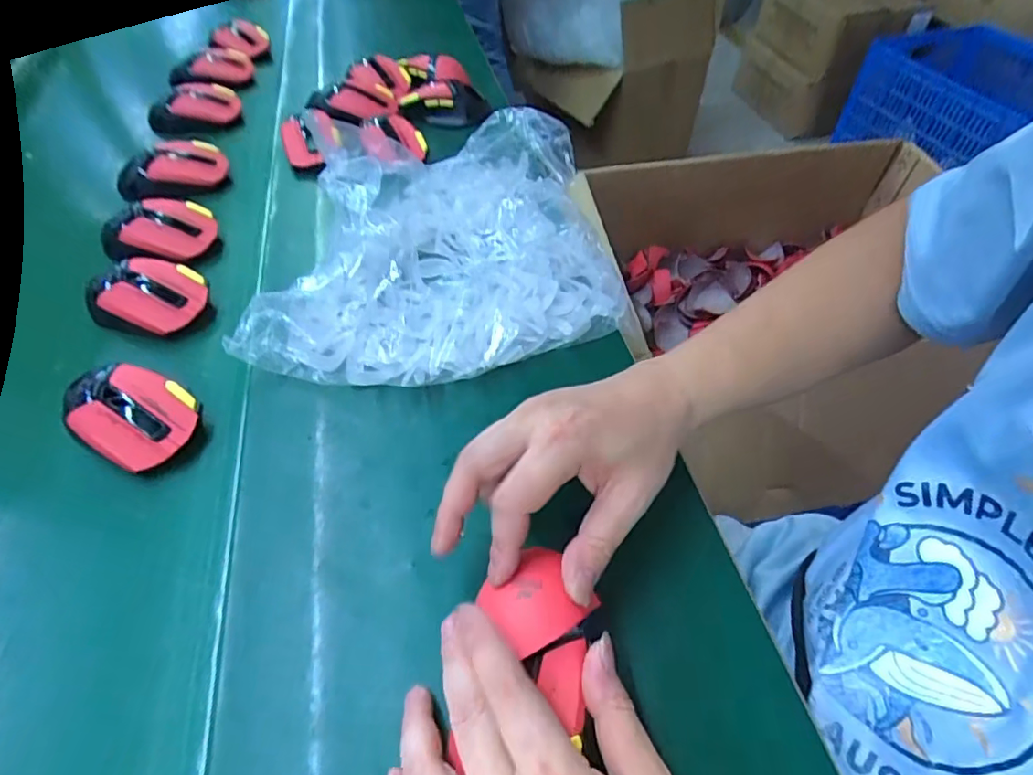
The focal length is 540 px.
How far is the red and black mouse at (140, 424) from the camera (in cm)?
39.2
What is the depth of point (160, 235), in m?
0.525
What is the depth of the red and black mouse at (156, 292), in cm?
48.3
